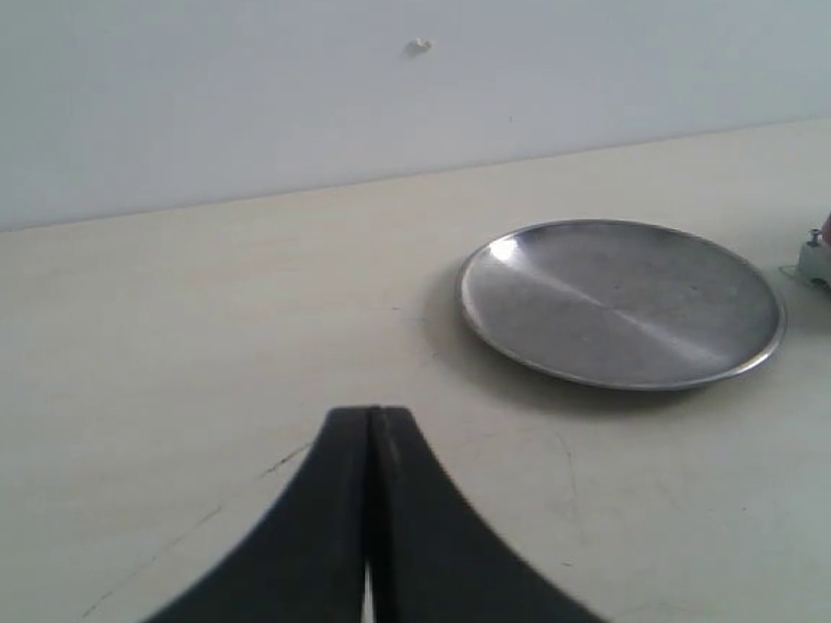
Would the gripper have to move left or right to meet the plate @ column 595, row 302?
right
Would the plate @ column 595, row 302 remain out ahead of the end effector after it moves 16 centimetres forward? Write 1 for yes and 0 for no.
1
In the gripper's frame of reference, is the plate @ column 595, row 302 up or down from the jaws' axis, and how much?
11.7 centimetres down
